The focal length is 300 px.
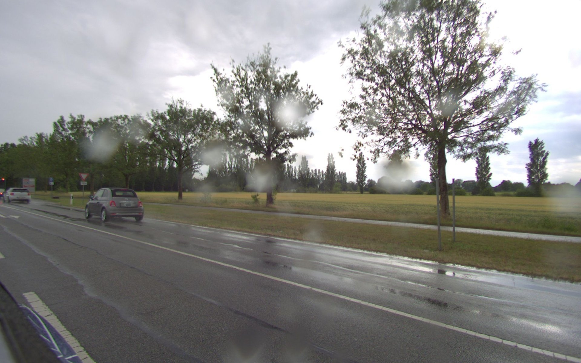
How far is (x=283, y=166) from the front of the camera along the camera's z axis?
24.1 meters

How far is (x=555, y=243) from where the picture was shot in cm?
889

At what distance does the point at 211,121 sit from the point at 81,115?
3243cm

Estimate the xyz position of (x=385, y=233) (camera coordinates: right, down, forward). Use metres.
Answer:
(3.60, 1.88, 10.99)

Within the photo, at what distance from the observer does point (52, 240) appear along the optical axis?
8314 millimetres

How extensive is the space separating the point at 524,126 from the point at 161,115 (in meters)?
31.0

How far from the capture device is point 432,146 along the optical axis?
54.8ft

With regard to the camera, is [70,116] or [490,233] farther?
[70,116]

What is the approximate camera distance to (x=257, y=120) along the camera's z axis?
24.6 meters

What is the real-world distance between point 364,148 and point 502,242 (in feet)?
30.2

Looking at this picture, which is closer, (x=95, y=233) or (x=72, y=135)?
(x=95, y=233)

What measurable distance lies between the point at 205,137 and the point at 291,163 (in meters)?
14.3

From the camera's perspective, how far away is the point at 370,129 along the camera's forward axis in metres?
14.2

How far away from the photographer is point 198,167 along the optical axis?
37.0m

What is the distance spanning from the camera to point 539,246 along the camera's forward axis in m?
8.56

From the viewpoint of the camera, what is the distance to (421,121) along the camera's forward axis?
599 inches

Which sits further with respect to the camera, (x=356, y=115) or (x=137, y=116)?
(x=137, y=116)

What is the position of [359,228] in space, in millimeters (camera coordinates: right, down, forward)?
(2932, 1891, 12123)

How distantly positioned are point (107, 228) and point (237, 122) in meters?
16.5

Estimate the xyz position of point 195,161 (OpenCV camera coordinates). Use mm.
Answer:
(-9561, -2005, 32028)

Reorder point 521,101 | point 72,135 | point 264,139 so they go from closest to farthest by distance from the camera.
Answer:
1. point 521,101
2. point 264,139
3. point 72,135

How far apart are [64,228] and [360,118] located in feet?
45.7

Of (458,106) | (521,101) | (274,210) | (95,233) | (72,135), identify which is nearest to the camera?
(95,233)
